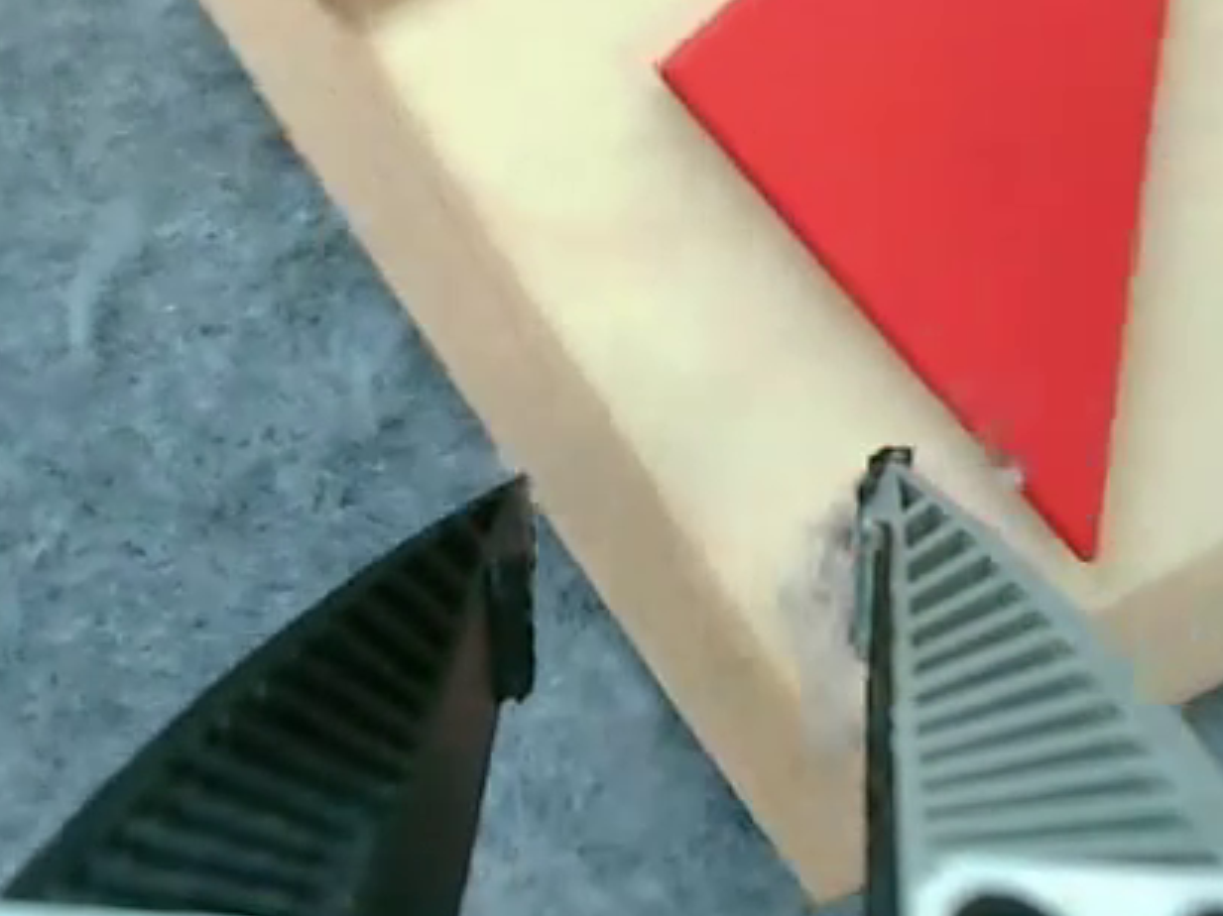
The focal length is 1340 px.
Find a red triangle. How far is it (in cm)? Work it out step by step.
Pixel: (929, 84)
Edges: (712, 22), (1151, 83)
Size in the image = sqrt((1151 - 712)**2 + (83 - 22)**2) = 443 px
Physical size ~ 4.4 cm
Depth = focal length * physical size / size in the image = 1340 * 4.4 / 443 = 13.3 cm
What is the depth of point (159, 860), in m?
0.08
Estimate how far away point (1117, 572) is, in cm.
14.2
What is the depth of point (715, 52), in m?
0.13
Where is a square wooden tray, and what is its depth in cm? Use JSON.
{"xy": [453, 19], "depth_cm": 13.9}
